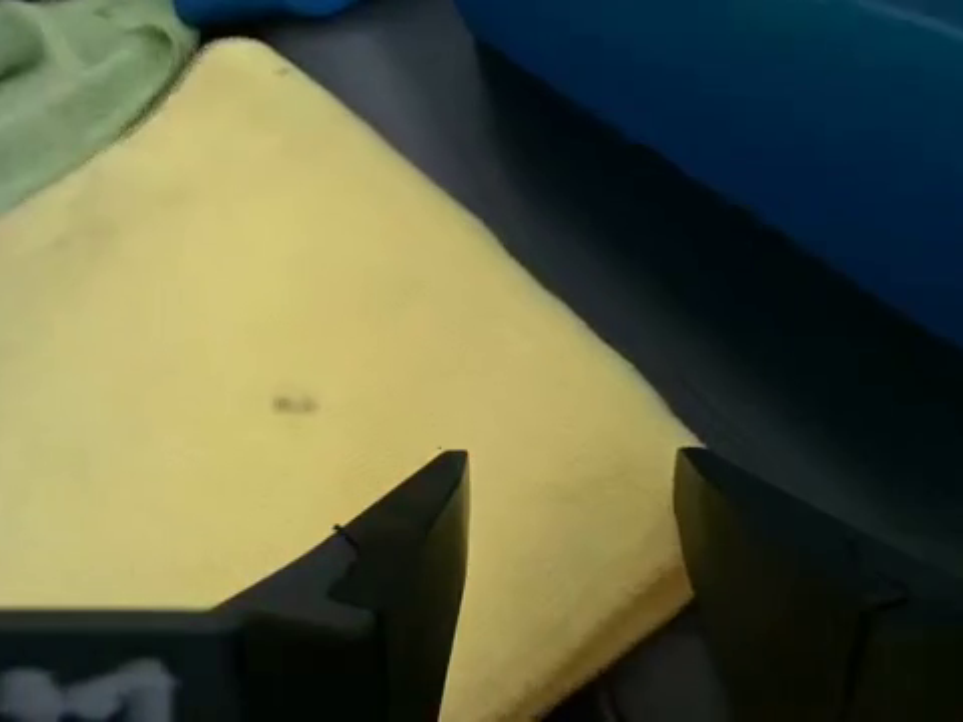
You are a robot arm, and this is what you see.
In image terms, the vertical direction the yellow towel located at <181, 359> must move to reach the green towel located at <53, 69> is up.
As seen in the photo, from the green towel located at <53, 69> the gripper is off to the right.
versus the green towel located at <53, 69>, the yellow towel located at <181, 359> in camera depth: closer
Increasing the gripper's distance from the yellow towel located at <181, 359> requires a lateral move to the right.
